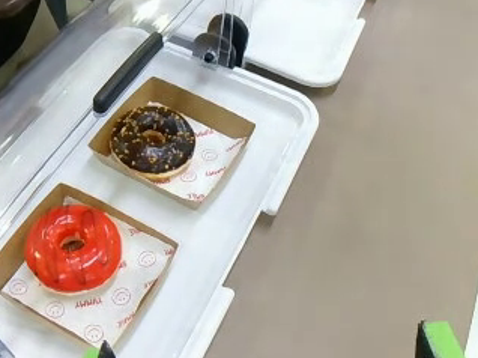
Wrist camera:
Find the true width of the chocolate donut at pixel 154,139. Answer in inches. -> The chocolate donut at pixel 154,139: about 3.6 in.
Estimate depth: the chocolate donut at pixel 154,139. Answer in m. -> I'd estimate 0.592 m.
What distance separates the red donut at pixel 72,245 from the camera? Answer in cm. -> It's about 50.5 cm away.
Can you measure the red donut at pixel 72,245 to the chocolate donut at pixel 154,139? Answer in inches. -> roughly 6.1 in
